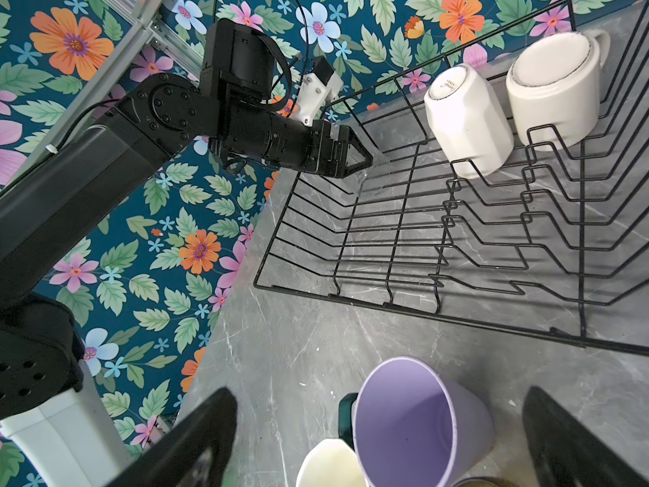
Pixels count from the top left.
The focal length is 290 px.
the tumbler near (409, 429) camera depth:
0.271 metres.
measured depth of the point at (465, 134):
0.302 metres.
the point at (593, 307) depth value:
0.240 metres.
